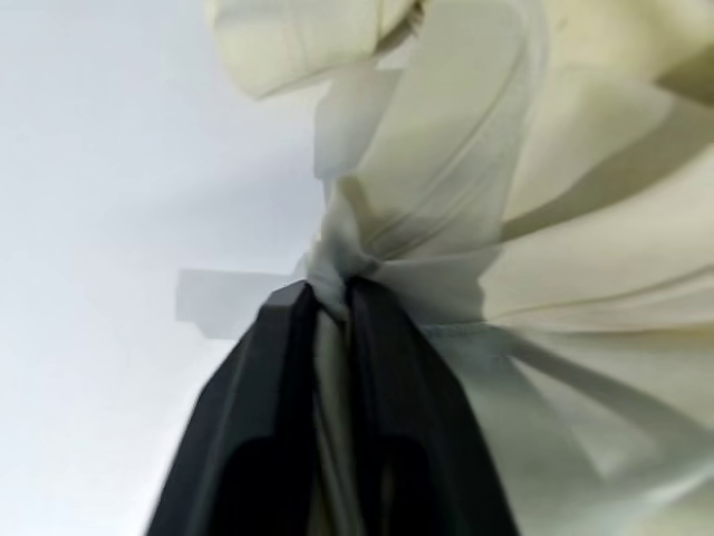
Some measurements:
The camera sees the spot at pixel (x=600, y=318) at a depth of 8.0 cm.
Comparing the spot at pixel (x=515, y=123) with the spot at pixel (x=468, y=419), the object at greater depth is the spot at pixel (x=515, y=123).
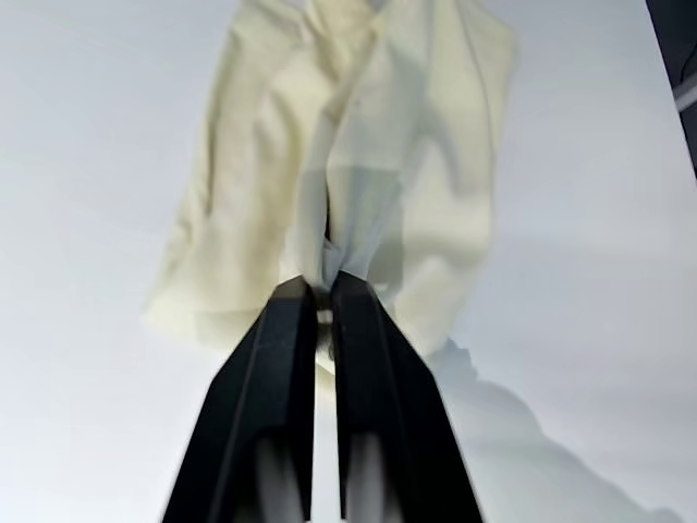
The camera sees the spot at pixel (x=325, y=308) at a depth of 8.5 cm.
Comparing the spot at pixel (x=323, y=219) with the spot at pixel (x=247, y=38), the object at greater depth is the spot at pixel (x=247, y=38).
